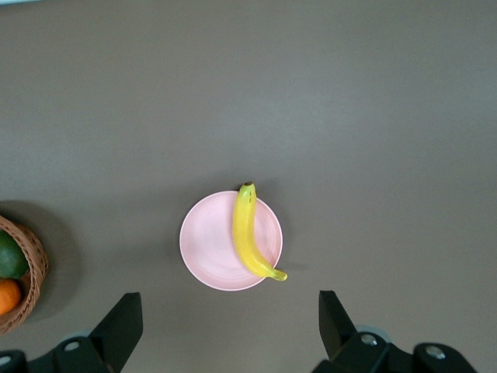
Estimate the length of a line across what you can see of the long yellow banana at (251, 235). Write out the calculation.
Physical size ≈ 16.7 cm
Edges: (237, 195), (266, 277)
Apparent size = √((266 - 237)² + (277 - 195)²) = 87 px
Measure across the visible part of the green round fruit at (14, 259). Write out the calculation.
Physical size ≈ 6.7 cm
Edges: (14, 240), (14, 278)
Apparent size = 278 - 240 = 38 px
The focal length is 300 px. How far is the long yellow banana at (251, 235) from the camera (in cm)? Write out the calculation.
Distance = focal length × physical size / apparent size = 300 × 16.7 / 87 = 57.6 cm
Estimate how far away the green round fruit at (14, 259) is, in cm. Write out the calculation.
Distance = focal length × physical size / apparent size = 300 × 6.7 / 38 = 52.9 cm
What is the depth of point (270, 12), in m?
0.553
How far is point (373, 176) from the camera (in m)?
0.591
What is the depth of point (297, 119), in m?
0.575
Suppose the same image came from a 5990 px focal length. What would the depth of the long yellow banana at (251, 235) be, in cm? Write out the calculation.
Distance = focal length × physical size / apparent size = 5990 × 16.7 / 87 = 1149.8 cm
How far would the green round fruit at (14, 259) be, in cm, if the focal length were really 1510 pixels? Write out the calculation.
Distance = focal length × physical size / apparent size = 1510 × 6.7 / 38 = 266.2 cm
